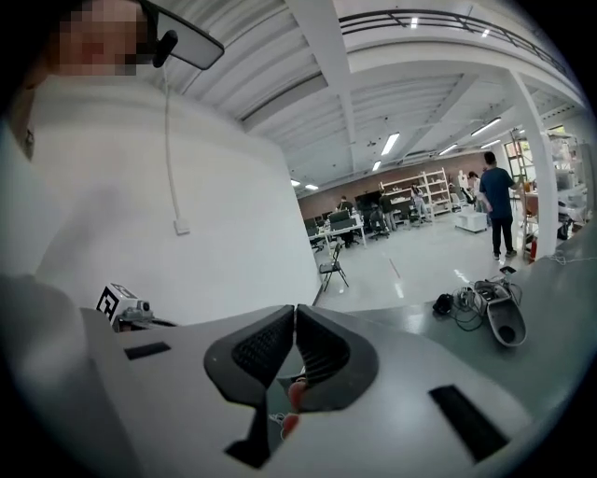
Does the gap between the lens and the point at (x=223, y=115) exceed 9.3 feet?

no

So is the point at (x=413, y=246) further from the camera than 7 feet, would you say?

yes

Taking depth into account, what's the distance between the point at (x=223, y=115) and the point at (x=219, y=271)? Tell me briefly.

About 5.4 feet, straight-line.

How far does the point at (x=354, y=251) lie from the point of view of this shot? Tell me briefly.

Looks like 14.0 feet.

